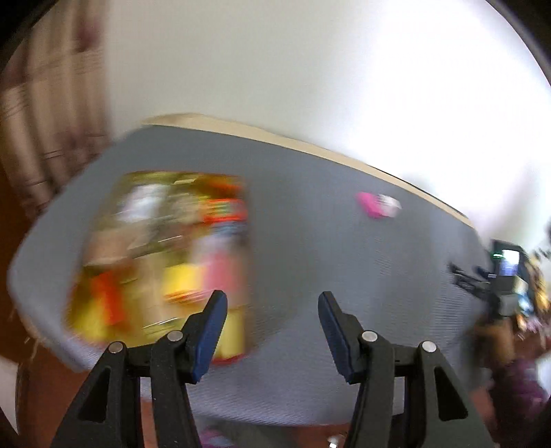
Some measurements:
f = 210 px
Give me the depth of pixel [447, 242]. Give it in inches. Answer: Around 15.8 in.
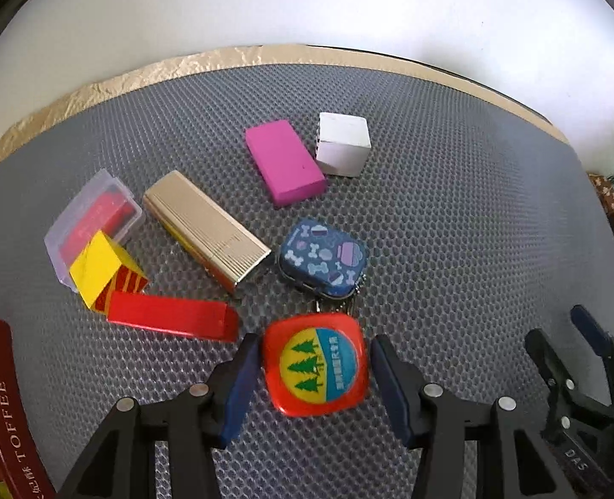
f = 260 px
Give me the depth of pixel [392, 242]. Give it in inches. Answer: Around 5.7 in.
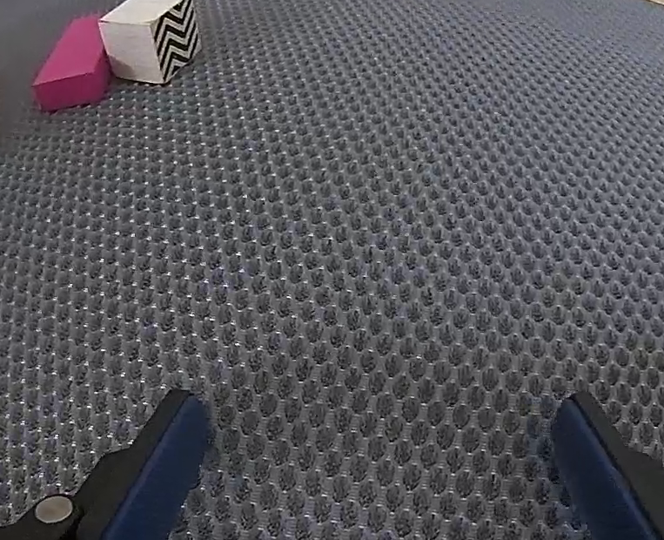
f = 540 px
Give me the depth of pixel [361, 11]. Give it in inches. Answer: Around 10.4 in.
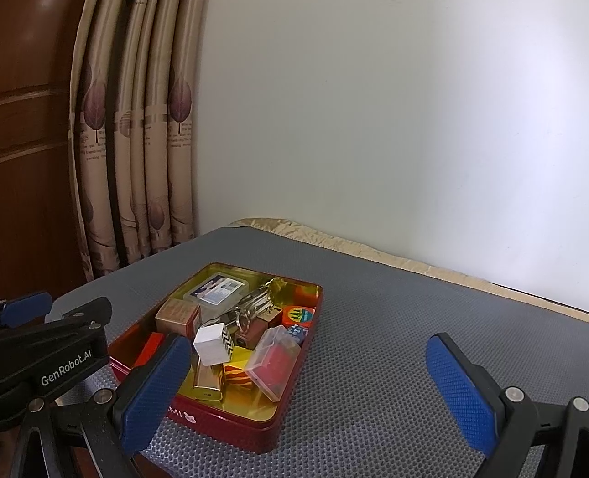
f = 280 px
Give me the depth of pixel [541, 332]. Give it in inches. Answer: Around 13.0 in.
